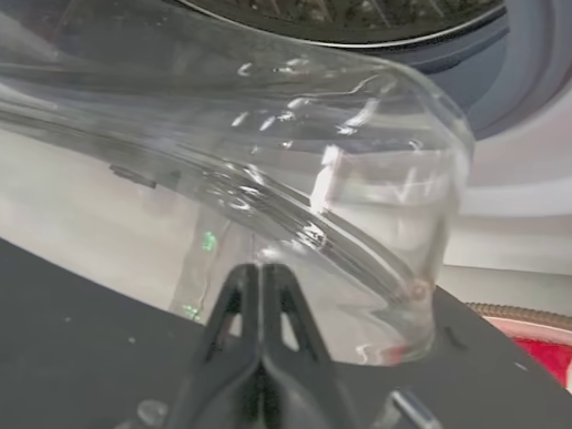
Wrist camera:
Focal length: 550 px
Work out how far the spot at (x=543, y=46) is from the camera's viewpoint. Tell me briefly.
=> Approximately 0.247 m.
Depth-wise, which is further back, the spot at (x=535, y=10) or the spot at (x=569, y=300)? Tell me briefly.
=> The spot at (x=569, y=300), it's more distant.
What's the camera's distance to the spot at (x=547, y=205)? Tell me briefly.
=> The depth is 0.389 m.
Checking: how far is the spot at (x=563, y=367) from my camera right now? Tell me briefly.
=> I'd say 0.457 m.
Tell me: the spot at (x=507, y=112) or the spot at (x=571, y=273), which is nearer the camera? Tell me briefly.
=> the spot at (x=507, y=112)
